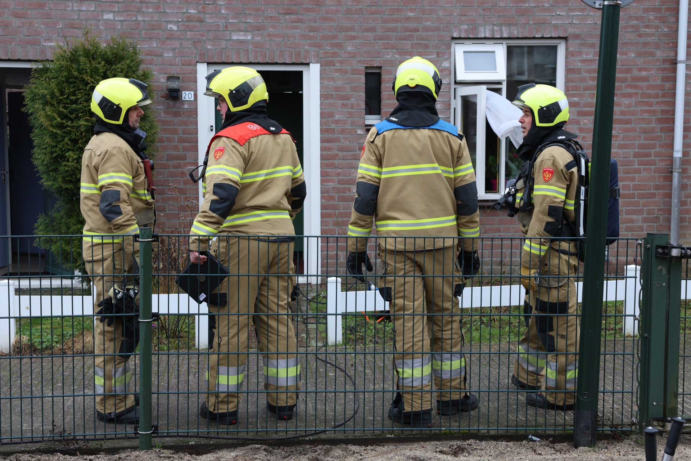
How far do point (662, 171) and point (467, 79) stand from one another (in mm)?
2522

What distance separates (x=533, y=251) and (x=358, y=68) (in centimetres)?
452

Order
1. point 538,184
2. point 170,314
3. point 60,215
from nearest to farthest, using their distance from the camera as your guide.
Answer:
point 170,314
point 538,184
point 60,215

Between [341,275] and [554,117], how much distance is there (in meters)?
1.92

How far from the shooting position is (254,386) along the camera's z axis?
515 centimetres

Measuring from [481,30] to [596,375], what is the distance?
5.41 meters

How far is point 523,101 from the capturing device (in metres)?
4.89

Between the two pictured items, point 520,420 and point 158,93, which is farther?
point 158,93

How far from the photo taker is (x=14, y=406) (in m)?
4.71

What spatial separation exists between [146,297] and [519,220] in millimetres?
2553

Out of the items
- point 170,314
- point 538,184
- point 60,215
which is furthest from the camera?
point 60,215

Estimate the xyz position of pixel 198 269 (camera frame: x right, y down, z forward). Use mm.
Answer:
(-772, 206, 3957)

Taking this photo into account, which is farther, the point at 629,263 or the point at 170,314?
the point at 629,263

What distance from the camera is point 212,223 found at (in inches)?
163

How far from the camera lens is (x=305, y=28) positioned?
8258mm

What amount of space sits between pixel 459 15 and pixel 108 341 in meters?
5.71

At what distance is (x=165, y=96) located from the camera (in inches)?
323

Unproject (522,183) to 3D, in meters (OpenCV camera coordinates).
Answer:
(1.16, -0.31, 4.94)

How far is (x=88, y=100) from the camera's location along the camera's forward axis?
284 inches

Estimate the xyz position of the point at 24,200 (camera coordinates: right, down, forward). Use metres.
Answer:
(-4.36, -0.41, 10.22)

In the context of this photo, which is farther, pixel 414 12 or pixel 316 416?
pixel 414 12

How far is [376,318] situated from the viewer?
439cm

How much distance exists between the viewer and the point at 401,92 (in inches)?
174
